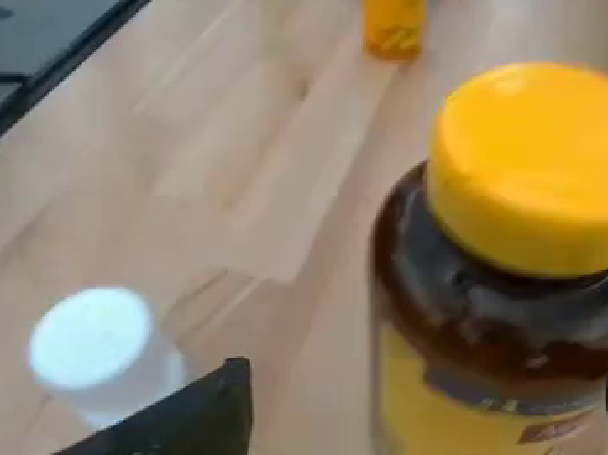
Printing this photo line by line beginning at the top, would the yellow cap at (x=556, y=148) start printing later than the dark amber bottle at (x=519, y=282)? no
If the camera were level and pointing due north, would the yellow cap at (x=556, y=148) be toward the east or west? east
To drag a selection box from the center of the dark amber bottle at (x=519, y=282) to the center of the yellow cap at (x=556, y=148) in top-origin pixel coordinates, would the y displacement be positive or negative? negative
